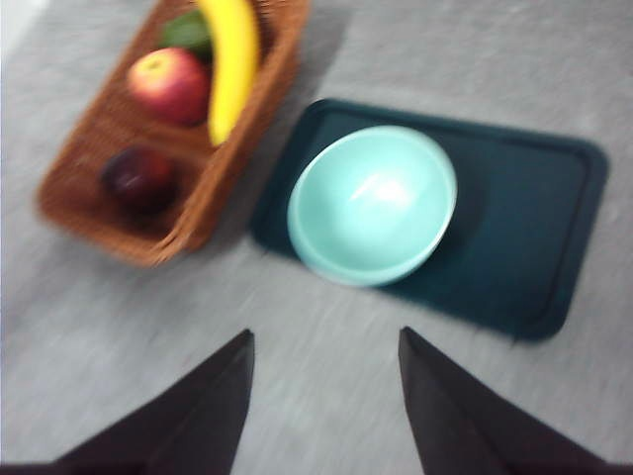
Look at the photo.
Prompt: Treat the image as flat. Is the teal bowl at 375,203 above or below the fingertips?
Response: Above.

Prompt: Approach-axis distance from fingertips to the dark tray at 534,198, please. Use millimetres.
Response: ~228mm.

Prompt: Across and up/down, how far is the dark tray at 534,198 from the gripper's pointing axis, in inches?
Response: Right 6.4in; down 1.0in.

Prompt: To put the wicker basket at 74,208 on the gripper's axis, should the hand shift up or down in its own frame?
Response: Down.

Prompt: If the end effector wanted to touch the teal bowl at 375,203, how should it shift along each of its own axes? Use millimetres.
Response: Right 43mm; down 40mm; forward 261mm.

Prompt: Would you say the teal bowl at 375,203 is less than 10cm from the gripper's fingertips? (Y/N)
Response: N.

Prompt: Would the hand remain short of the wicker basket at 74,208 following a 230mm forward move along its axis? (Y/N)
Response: Y.

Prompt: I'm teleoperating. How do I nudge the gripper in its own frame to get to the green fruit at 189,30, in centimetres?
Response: Left 13.7cm; up 10.2cm; forward 39.5cm.

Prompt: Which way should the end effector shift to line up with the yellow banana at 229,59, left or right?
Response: Left.

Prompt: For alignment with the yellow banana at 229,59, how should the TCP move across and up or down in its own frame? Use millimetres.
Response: Left 88mm; up 74mm.

